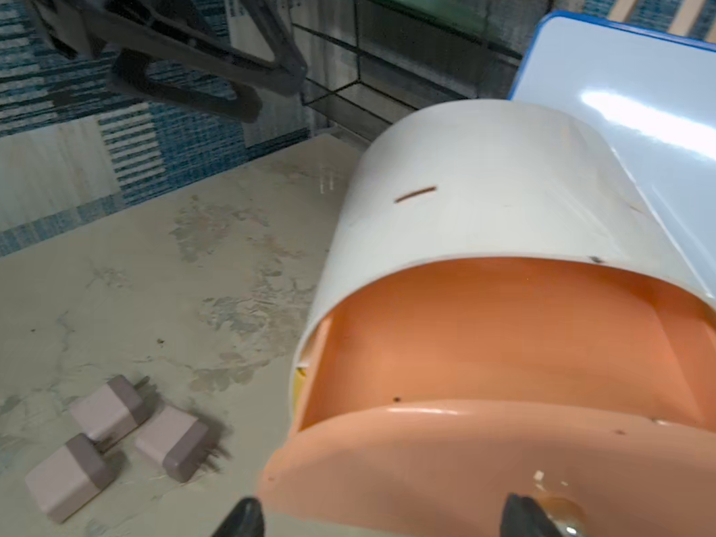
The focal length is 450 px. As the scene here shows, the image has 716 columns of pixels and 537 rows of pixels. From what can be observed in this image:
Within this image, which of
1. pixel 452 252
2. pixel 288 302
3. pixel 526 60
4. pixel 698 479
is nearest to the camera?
pixel 698 479

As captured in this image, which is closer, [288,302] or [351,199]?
[351,199]

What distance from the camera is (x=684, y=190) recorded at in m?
0.367

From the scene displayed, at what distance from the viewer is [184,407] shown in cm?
42.9

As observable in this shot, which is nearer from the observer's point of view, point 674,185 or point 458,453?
point 458,453

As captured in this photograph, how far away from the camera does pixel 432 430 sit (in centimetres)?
13.9

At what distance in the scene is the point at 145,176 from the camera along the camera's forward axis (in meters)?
0.718

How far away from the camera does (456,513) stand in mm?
164

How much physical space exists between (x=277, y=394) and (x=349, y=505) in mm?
275

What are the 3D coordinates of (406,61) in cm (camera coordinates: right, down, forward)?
(7.3, -28.5, 66.8)

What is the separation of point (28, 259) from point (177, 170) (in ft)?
0.813

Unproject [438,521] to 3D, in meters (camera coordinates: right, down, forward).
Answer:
(0.031, 0.089, 0.170)

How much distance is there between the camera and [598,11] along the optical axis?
462 millimetres

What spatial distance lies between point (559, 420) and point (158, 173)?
2.387ft

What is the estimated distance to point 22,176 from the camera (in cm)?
61.2

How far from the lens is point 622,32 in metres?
0.387

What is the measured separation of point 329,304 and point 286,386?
0.843ft

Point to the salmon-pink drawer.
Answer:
(516, 356)
